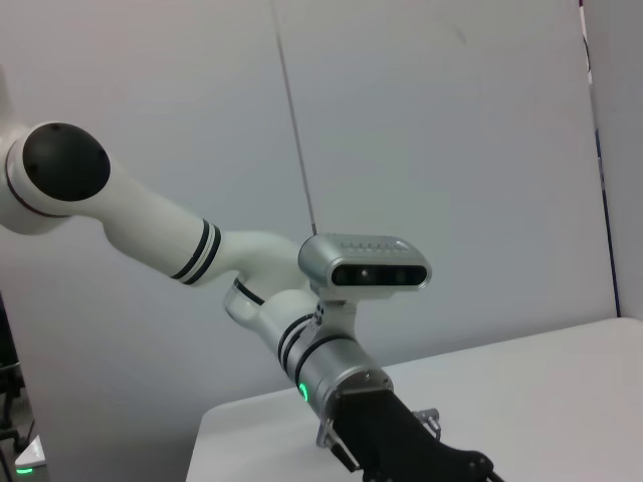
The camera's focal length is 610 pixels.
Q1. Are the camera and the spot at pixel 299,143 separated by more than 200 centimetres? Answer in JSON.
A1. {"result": false}

